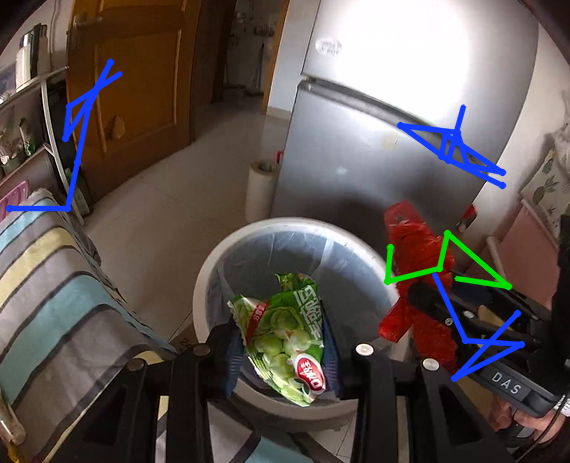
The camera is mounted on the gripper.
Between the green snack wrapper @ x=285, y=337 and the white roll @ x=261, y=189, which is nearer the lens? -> The green snack wrapper
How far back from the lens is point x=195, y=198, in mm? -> 1028 mm
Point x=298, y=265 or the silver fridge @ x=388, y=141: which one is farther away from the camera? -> The silver fridge @ x=388, y=141
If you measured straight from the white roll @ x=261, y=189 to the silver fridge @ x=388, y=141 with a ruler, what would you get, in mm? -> 511 mm
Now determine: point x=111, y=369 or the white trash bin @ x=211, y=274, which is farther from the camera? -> The white trash bin @ x=211, y=274
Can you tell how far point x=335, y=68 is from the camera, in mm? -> 380 mm
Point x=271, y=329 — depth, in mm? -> 96 mm
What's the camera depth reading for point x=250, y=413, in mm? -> 150 mm
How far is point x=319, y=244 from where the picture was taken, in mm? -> 319 mm
